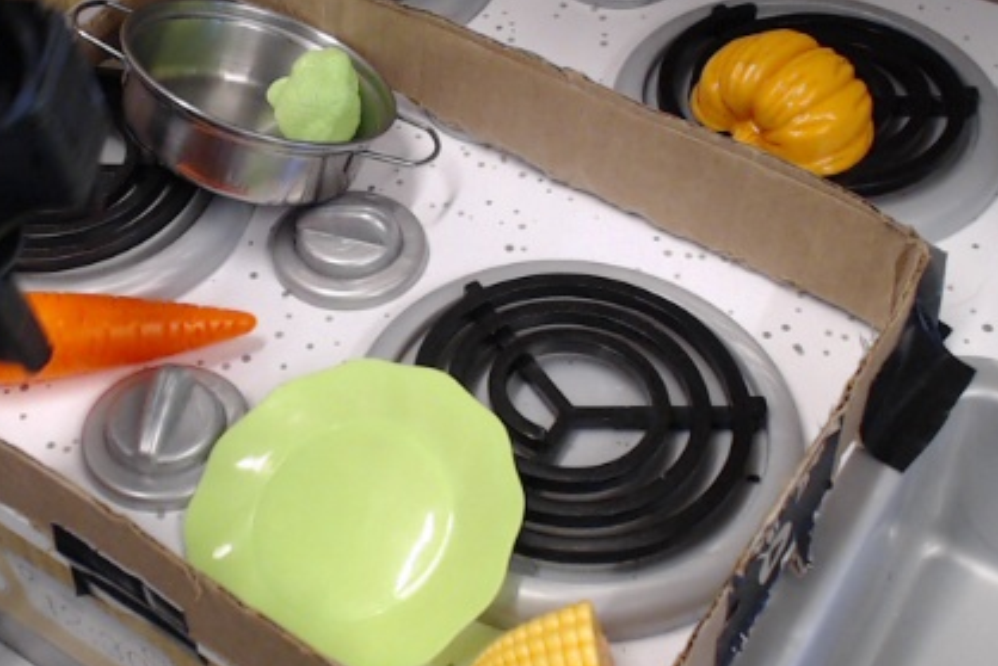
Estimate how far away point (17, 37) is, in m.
0.339
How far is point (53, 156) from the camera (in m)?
0.352
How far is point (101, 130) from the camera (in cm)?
37.6
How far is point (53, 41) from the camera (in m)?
0.341
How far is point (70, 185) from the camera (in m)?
0.363
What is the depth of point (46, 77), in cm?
33.9
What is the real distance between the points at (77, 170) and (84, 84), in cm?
2.2
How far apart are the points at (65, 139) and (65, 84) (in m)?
0.013
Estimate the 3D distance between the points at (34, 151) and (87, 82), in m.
0.024
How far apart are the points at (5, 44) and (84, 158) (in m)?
0.040
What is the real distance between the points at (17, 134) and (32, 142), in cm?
0.4
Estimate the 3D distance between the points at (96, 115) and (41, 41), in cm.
3.8
